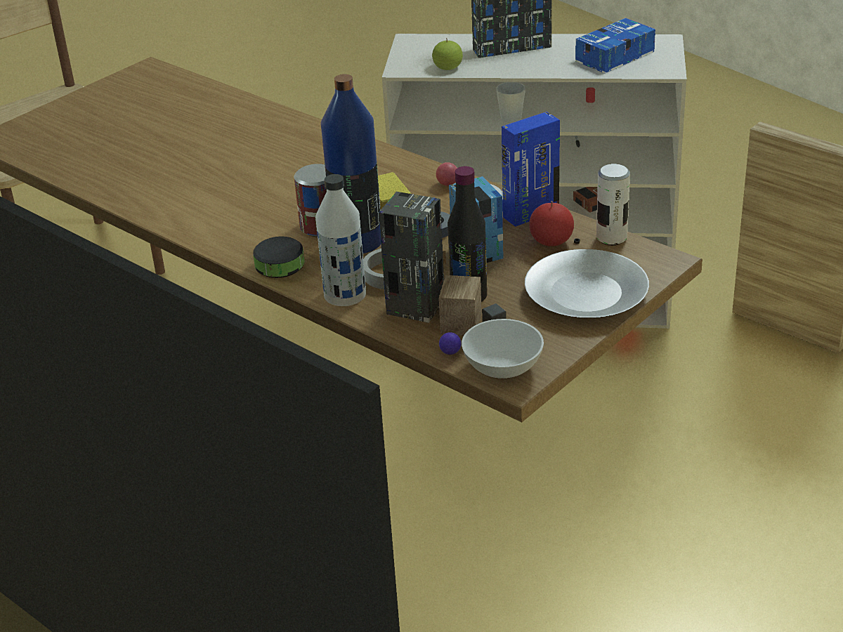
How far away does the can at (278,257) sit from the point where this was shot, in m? 2.32 m
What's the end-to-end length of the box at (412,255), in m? 0.20 m
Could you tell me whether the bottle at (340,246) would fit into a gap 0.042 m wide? No
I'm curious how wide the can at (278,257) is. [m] 0.08 m
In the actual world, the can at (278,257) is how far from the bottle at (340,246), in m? 0.17 m
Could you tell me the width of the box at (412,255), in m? 0.10 m
